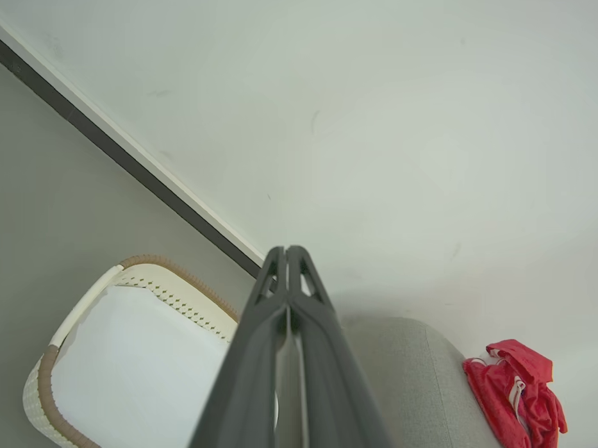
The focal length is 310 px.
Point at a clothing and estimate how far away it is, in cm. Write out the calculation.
Location: (517, 400)
Opposite edges: (479, 405), (549, 389)
Size in the image = √((549 - 479)² + (405 - 389)²) = 72 px
True size ≈ 12.4 cm
Distance = focal length × true size / size in the image = 310 × 12.4 / 72 = 53.4 cm
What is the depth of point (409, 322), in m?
0.674
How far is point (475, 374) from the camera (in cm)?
59.9
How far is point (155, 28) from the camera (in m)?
0.490
